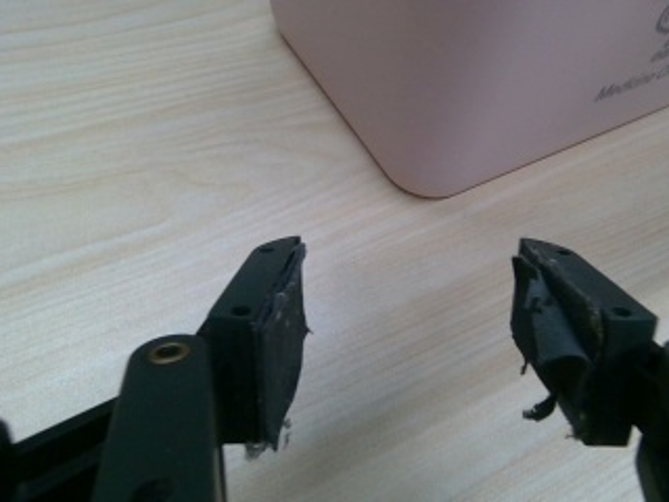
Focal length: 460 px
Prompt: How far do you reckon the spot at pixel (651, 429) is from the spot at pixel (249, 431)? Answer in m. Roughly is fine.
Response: roughly 0.06 m

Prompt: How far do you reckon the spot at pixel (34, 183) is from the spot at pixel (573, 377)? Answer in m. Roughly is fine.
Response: roughly 0.19 m

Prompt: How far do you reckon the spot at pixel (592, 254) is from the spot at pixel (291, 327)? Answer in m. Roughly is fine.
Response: roughly 0.13 m

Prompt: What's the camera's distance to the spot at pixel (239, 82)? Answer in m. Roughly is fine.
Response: roughly 0.22 m

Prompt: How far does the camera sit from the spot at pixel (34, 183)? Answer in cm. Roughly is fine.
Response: roughly 18 cm

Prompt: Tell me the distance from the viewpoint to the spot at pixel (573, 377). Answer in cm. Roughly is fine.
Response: roughly 8 cm

